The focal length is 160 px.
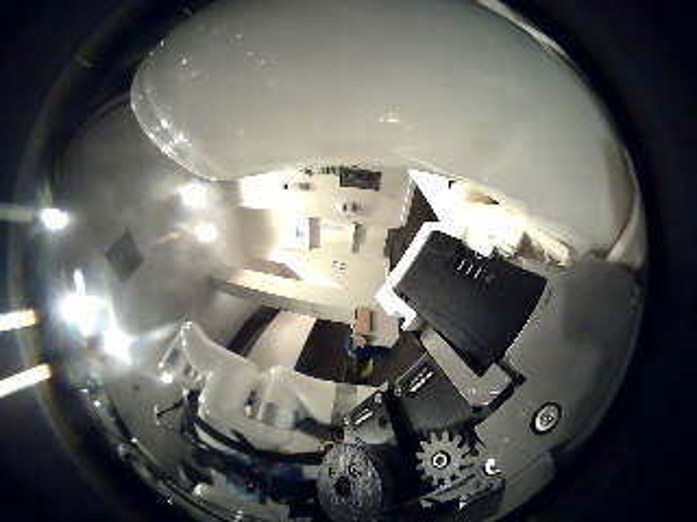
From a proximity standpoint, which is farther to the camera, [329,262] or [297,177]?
[329,262]

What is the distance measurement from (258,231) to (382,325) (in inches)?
136.06

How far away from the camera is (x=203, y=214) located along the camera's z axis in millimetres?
2594

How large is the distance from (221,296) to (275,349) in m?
1.804

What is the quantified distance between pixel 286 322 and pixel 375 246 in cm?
306.5

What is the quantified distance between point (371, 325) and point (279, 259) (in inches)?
107.75

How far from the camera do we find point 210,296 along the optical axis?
291.2cm

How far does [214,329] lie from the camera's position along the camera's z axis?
116.85 inches

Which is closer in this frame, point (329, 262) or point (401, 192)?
point (401, 192)

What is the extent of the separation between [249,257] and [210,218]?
59.79 inches

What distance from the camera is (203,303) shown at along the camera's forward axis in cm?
273.1

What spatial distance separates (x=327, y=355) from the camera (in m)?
3.576

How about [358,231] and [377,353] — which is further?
[358,231]

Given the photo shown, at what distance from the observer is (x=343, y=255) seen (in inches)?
155.02

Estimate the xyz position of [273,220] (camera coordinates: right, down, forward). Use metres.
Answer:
(-1.655, -0.851, 3.529)

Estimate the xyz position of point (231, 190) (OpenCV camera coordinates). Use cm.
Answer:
(-256.0, -152.5, 307.6)

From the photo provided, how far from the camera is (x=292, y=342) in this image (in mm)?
3711

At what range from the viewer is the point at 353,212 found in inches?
121.58

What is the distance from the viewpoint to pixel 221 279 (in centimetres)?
292.8

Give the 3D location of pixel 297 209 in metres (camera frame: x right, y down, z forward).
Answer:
(-0.984, -0.975, 3.190)

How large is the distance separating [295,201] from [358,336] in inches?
106.90
